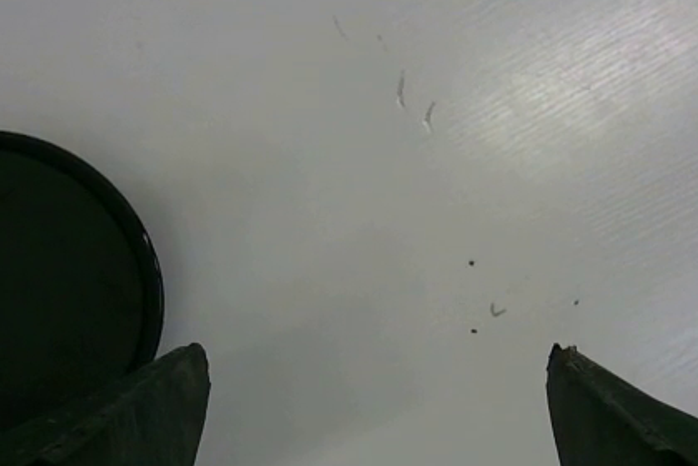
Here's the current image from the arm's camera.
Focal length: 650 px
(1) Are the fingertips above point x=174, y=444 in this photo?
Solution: yes
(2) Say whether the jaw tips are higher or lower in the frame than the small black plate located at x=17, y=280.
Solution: lower
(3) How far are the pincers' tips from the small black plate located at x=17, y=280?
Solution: 0.24 m
